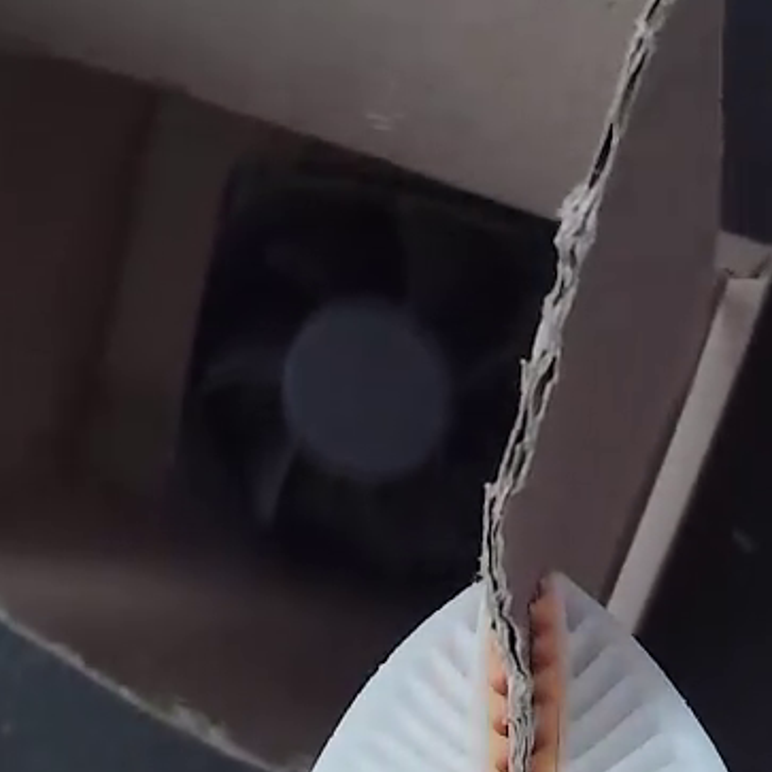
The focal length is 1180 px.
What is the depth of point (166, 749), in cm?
33.6
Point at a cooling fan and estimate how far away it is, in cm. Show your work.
Pixel: (360, 388)
Edge pixels: (314, 561), (401, 186)
Size in pixels = sqrt((401 - 314)**2 + (561 - 186)**2) = 385 px
Physical size ~ 9.8 cm
Depth = focal length * physical size / size in pixels = 1180 * 9.8 / 385 = 30.0 cm
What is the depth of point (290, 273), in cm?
28.1
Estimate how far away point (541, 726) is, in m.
0.121
